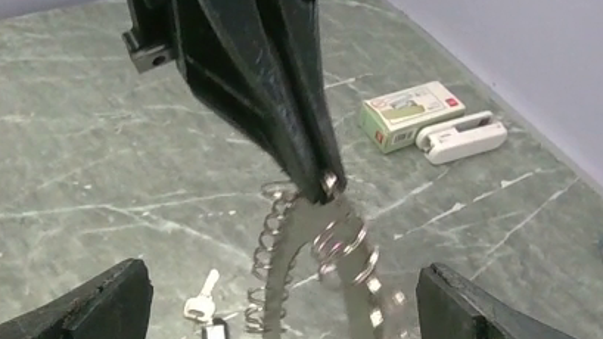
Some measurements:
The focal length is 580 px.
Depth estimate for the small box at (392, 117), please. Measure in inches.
25.0 inches
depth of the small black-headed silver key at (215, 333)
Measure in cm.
48.3 centimetres
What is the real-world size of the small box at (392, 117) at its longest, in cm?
11.6 centimetres
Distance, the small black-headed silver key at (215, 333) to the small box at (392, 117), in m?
0.305 metres
